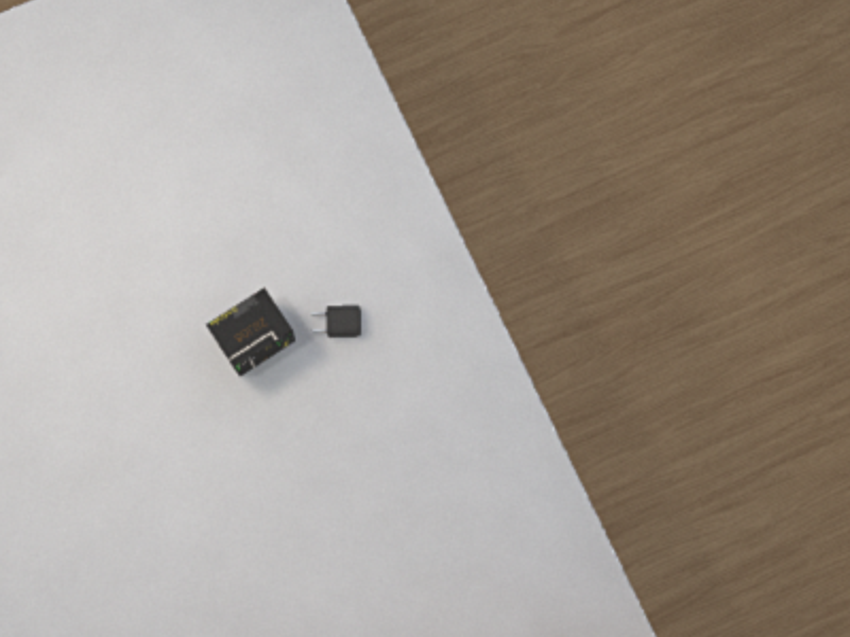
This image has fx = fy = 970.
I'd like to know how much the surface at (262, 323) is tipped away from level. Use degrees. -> 0 deg
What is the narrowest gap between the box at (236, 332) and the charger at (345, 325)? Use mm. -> 19 mm
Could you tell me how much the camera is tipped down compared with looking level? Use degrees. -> 77 deg
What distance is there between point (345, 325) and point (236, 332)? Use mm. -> 122 mm
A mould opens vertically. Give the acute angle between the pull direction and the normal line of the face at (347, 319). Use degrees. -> 1 deg
